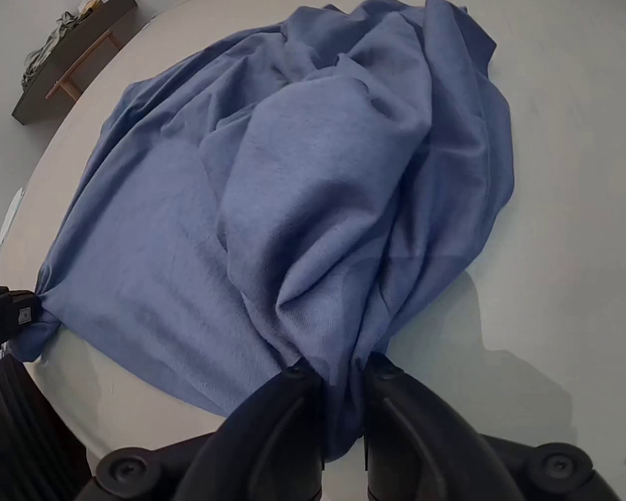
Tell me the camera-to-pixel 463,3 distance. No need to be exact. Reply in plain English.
That's 0.21 meters.

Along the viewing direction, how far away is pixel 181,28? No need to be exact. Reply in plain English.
Roughly 0.49 meters from the viewpoint.

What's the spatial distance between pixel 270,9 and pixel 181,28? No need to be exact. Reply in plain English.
Roughly 0.32 meters in a straight line.

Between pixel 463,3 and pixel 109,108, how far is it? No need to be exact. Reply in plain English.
About 0.61 meters apart.

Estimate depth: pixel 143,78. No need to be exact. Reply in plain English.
About 0.41 meters.

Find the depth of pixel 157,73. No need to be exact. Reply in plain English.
I'd say 0.38 meters.

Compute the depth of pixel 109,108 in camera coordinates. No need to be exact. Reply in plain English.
0.42 meters from the camera.

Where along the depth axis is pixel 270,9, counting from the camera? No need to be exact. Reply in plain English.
Looks like 0.34 meters.

